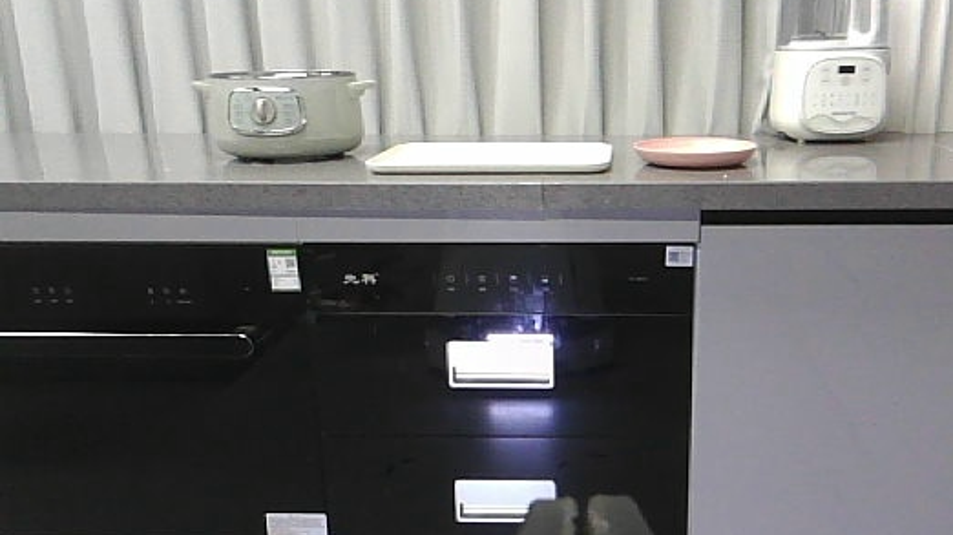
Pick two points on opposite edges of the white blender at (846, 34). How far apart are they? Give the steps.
True span ≈ 20.6 cm
Edges: (781, 32), (886, 36)
Apparent span = √((886 − 781)² + (36 − 32)²) = 105 px
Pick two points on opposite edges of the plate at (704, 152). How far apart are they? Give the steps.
True span ≈ 17.5 cm
Edges: (638, 152), (753, 152)
Apparent span = 753 − 638 = 115 px
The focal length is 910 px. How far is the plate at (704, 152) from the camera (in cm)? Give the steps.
Depth = focal length × true span / apparent span = 910 × 17.5 / 115 = 138.5 cm
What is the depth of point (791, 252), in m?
1.305
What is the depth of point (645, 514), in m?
1.469
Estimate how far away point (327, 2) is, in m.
1.816
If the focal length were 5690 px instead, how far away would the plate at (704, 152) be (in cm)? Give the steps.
Depth = focal length × true span / apparent span = 5690 × 17.5 / 115 = 865.9 cm
